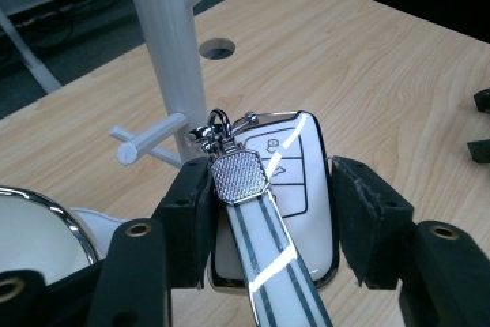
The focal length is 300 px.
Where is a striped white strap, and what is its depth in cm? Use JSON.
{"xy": [285, 296], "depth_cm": 6.5}
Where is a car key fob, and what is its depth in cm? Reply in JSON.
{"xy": [285, 135], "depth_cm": 11.6}
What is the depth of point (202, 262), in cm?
7.8
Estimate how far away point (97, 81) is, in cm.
36.5
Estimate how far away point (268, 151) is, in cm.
11.1
